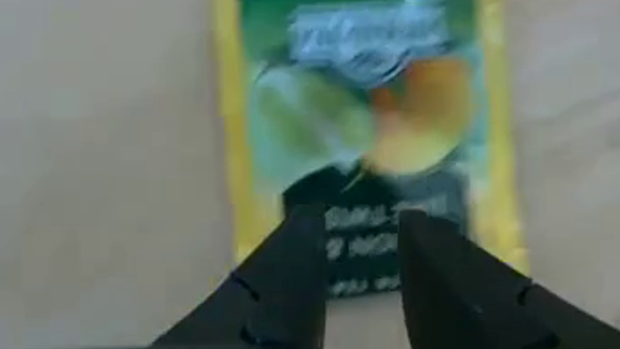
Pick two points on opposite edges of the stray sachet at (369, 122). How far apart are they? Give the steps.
Real size ≈ 6.7 cm
Opposite edges: (227, 134), (508, 111)
Apparent size = sqrt((508 - 227)^2 + (134 - 111)^2) = 282 px
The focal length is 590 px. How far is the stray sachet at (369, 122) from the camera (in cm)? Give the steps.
Distance from the camera = focal length * real size / apparent size = 590 * 6.7 / 282 = 14.0 cm
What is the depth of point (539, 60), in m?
0.143
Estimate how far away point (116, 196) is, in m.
0.131
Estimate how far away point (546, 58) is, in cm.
14.3
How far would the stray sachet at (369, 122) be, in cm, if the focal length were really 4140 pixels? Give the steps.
Distance from the camera = focal length * real size / apparent size = 4140 * 6.7 / 282 = 98.4 cm
